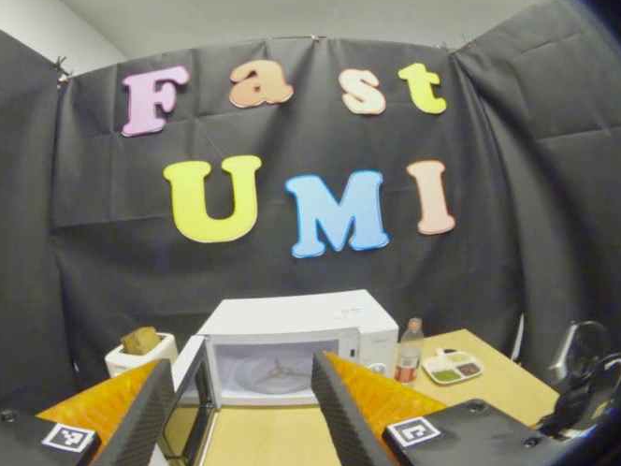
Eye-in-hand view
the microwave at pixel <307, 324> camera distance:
64.3 cm
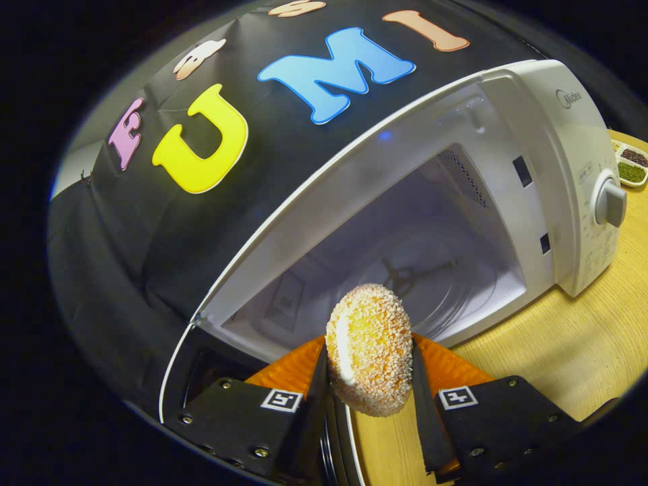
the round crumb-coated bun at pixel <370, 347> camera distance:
9.9 cm
